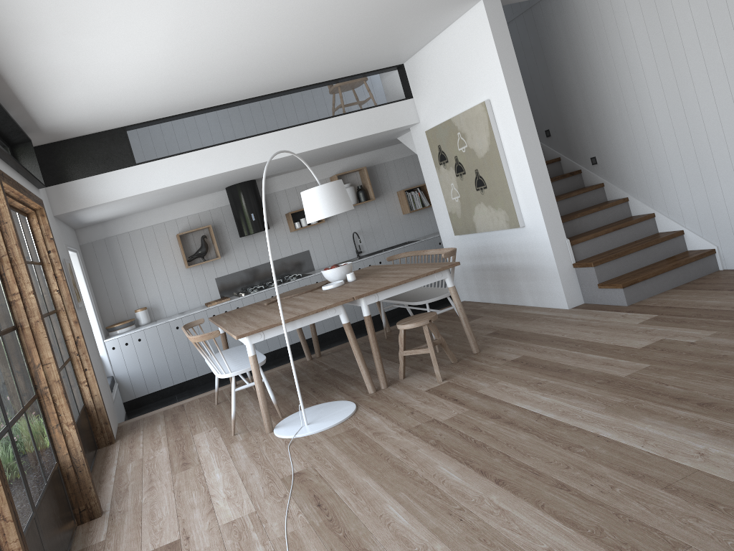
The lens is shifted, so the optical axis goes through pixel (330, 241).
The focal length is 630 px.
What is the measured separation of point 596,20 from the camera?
236 inches

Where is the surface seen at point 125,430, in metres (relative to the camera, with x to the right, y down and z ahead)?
(-1.93, 1.78, 5.98)

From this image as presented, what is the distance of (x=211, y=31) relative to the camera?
4.40 m

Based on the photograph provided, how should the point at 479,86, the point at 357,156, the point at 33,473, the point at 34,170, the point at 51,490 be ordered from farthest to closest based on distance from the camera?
the point at 357,156, the point at 479,86, the point at 34,170, the point at 51,490, the point at 33,473

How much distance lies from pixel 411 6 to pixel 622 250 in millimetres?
2816

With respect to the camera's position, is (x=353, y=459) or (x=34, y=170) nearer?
(x=353, y=459)

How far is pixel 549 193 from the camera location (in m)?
5.65

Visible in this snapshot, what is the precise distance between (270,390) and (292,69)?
3.03m

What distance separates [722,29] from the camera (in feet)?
16.0

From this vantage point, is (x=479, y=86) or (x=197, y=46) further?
(x=479, y=86)

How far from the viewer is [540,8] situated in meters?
6.66

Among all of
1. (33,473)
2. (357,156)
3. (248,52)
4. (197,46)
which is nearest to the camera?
(33,473)

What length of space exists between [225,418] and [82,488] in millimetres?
1588

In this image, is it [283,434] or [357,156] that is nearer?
[283,434]

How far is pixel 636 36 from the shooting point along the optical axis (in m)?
5.62

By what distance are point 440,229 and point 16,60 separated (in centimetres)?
498

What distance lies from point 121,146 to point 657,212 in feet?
17.1

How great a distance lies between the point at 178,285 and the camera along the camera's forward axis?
8.28 m

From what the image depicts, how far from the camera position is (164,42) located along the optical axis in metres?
4.34

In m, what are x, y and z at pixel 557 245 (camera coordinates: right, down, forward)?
(2.02, 0.04, 5.65)

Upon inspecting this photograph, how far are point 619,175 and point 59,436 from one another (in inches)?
214

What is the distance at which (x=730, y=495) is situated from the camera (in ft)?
7.49

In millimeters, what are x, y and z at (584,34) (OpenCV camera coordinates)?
(2478, -2019, 6193)
